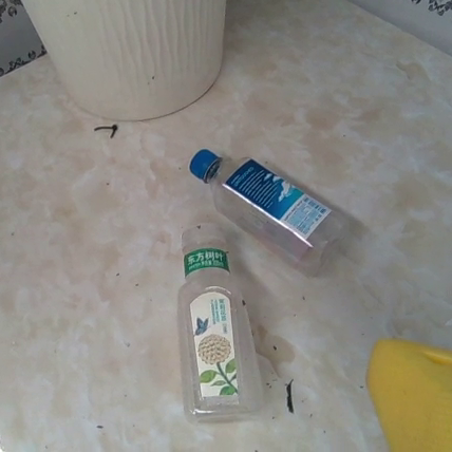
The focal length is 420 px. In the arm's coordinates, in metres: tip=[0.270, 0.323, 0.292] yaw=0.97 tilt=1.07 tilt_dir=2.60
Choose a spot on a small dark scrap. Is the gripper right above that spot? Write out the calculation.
Small dark scrap: at (289, 401)
Going straight down, the gripper lands: below the picture
Error right in the picture ≈ 0.066 m
Error up in the picture ≈ 0.034 m
Picture right, in the arm's axes = (cos(yaw), sin(yaw)) = (cos(0.97), sin(0.97)) = (0.565, 0.825)
Picture up, in the arm's axes = (-sin(yaw), cos(yaw)) = (-0.825, 0.565)
Move = error right × picture right + error up × picture up = 0.066 × (0.565, 0.825) + 0.034 × (-0.825, 0.565) = (0.009, 0.074) m
Target = tip + move = (0.270, 0.323) + (0.009, 0.074) = (0.279, 0.397) m
Distance to move = √(0.009² + 0.074²) = 0.075 m
Lined up (within 0.02 m)? 0.075 ≥ 0.02, so no
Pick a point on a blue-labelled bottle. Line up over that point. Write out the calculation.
Blue-labelled bottle: at (255, 195)
Going straight down, the gripper lands: below the picture
Error right in the picture ≈ 0.056 m
Error up in the picture ≈ 0.197 m
Picture right, in the arm's axes = (cos(yaw), sin(yaw)) = (cos(0.97), sin(0.97)) = (0.565, 0.825)
Picture up, in the arm's axes = (-sin(yaw), cos(yaw)) = (-0.825, 0.565)
Move = error right × picture right + error up × picture up = 0.056 × (0.565, 0.825) + 0.197 × (-0.825, 0.565) = (-0.131, 0.158) m
Target = tip + move = (0.270, 0.323) + (-0.131, 0.158) = (0.139, 0.481) m
Distance to move = √((-0.131)² + 0.158²) = 0.205 m
Already lined up (within 0.02 m)? 0.205 ≥ 0.02, so no
